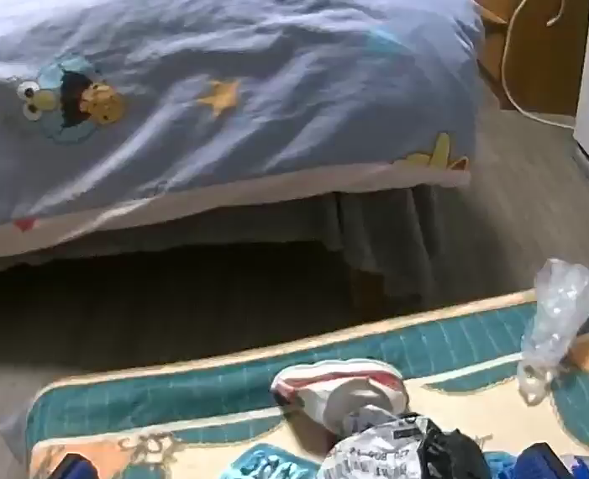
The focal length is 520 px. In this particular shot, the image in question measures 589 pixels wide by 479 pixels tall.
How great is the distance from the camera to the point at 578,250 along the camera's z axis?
0.87m

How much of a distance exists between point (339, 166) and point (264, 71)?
0.13m

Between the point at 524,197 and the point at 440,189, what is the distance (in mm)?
186

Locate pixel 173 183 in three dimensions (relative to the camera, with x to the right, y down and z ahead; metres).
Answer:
(-0.138, -0.066, 0.582)

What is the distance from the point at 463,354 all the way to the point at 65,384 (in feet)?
1.12

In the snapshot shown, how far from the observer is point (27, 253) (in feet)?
2.32

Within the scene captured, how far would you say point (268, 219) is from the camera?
65.0 centimetres

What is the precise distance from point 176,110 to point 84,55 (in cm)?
14.8

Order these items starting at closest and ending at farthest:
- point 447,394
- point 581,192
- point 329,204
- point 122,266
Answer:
point 447,394 → point 329,204 → point 122,266 → point 581,192

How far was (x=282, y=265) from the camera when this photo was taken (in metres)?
0.89

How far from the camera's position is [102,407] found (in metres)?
0.38

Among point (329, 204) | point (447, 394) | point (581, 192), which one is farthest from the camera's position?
point (581, 192)

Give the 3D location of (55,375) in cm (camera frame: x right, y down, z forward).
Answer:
(-36.9, 19.8, 71.6)

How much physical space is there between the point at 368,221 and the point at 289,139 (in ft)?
0.52

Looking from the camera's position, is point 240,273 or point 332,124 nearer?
point 332,124

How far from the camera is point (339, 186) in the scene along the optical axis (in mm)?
551

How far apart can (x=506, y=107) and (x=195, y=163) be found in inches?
47.17

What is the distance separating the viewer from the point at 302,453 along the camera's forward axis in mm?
341

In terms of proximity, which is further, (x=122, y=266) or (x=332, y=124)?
(x=122, y=266)

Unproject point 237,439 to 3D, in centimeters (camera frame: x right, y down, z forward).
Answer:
(-4.2, 14.4, 35.5)

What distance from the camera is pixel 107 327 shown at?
0.79 metres

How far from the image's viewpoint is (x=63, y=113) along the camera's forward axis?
59.1 cm

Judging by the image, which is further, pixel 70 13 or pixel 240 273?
pixel 240 273
